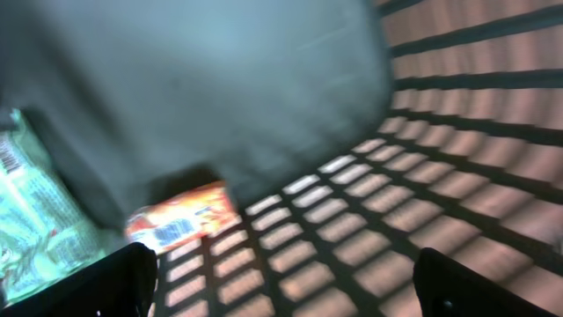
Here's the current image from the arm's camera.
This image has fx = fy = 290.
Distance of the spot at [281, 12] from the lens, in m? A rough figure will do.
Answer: around 0.23m
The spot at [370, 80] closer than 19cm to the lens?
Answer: no
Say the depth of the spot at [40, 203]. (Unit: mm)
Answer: around 191mm
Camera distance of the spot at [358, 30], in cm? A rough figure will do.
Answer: around 25cm
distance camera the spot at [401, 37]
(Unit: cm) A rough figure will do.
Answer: around 23cm
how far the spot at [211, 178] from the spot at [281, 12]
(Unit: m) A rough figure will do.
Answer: around 0.15m
